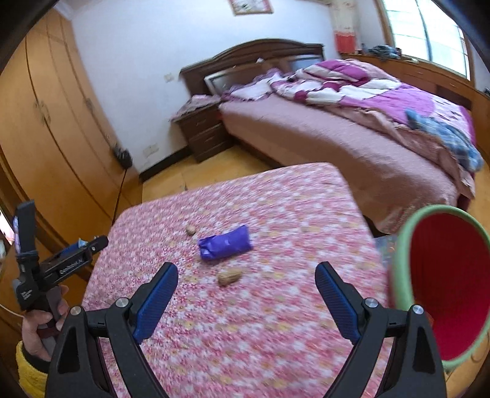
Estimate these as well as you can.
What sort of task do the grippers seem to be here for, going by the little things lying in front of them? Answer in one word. Tidying
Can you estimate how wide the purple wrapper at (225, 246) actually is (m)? 0.035
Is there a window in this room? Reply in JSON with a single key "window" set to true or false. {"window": true}
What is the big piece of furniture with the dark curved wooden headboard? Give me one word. Bed
